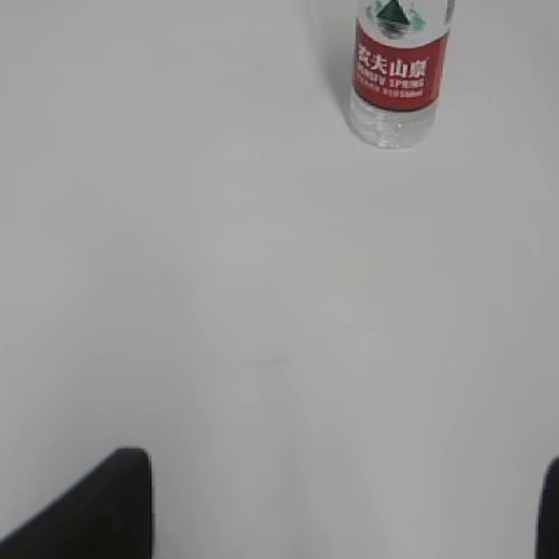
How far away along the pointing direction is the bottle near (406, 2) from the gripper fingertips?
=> 358 millimeters
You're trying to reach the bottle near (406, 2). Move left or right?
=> Right
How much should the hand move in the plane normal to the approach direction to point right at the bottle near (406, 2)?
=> 35 millimeters right; 80 millimeters up
